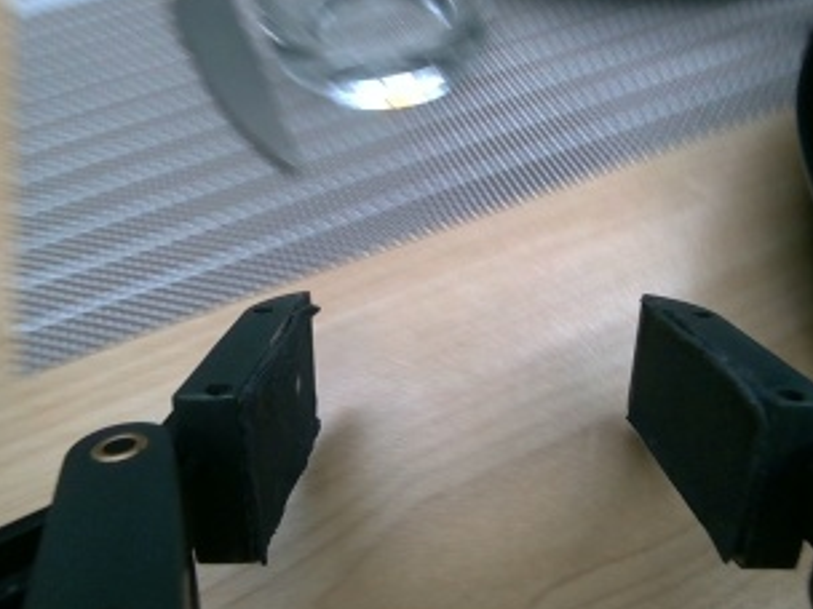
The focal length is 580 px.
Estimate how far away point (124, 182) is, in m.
0.150
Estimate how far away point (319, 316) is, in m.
0.125
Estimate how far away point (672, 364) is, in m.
0.082
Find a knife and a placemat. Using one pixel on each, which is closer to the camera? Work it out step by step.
Knife: pixel (209, 25), depth ~ 18.4 cm
Placemat: pixel (167, 225), depth ~ 14.1 cm
Compare the depths: 14.1 < 18.4
Closer to the camera: placemat
